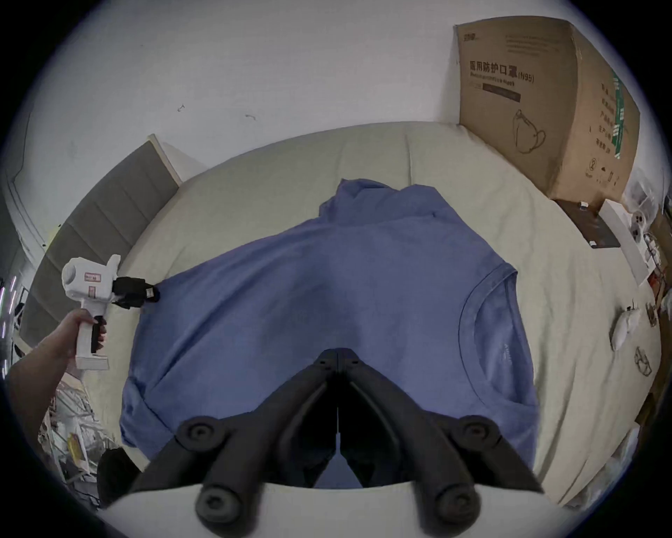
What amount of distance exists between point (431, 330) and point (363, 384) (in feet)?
0.486

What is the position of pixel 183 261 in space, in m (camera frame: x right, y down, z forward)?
(-0.343, -0.019, 0.362)

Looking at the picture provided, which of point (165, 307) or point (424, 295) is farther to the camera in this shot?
point (165, 307)

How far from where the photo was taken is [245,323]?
0.239 meters

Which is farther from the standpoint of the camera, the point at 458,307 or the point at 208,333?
the point at 208,333

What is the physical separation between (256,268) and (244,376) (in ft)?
0.522

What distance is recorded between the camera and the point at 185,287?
307mm

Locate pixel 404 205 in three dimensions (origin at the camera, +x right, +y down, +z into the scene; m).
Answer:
(0.110, -0.104, 0.299)

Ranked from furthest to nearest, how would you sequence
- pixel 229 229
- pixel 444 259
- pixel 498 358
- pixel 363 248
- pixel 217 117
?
pixel 217 117, pixel 229 229, pixel 363 248, pixel 444 259, pixel 498 358

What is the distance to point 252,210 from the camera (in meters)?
0.405

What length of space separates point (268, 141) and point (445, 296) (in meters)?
0.946

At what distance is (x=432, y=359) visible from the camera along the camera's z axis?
17.1 cm

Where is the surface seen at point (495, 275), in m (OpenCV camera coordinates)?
(0.207, 0.008, 0.203)

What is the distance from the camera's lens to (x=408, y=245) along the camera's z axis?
26.2 centimetres

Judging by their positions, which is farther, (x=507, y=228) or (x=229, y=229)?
(x=229, y=229)

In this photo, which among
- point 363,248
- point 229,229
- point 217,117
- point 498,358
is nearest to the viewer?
point 498,358

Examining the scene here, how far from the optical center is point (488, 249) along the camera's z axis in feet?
0.753

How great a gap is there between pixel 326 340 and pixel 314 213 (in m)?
0.227

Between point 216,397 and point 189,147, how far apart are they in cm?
115.2

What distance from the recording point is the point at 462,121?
1.945 feet

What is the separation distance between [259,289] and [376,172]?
0.338 metres

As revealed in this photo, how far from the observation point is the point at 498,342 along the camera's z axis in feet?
0.525

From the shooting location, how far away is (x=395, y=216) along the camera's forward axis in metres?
0.292
